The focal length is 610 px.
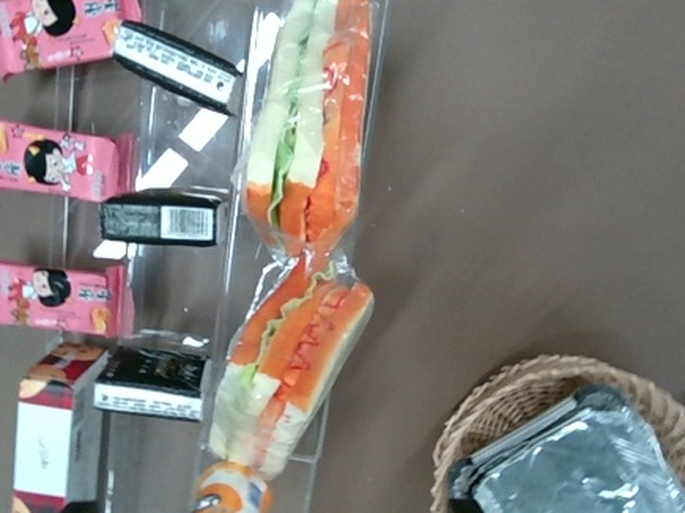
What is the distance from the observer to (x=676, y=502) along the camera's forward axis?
0.48 m

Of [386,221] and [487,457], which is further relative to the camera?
[386,221]

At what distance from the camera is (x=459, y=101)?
0.51 metres

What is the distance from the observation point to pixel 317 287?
0.34 meters

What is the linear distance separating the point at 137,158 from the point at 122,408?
0.646 feet

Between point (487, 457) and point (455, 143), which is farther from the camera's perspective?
point (455, 143)

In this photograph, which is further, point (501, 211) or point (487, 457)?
point (501, 211)

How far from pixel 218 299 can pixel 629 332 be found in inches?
14.27

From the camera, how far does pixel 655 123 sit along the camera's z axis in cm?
51.0

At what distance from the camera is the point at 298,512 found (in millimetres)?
566

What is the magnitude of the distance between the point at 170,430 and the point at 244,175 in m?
0.36

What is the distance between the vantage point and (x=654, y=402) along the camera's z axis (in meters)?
0.48

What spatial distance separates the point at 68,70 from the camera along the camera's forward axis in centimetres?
49.7

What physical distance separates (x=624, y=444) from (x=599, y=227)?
0.18 meters

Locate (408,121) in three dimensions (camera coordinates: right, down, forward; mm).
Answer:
(53, -109, 508)

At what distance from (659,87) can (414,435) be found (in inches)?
14.09

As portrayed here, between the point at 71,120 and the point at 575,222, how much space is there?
431 millimetres

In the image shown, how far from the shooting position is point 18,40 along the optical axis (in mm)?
428

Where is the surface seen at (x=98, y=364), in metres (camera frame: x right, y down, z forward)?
(-0.200, 0.088, 0.482)

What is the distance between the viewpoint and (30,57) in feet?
1.41

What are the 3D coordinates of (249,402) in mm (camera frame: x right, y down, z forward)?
(-46, 72, 291)
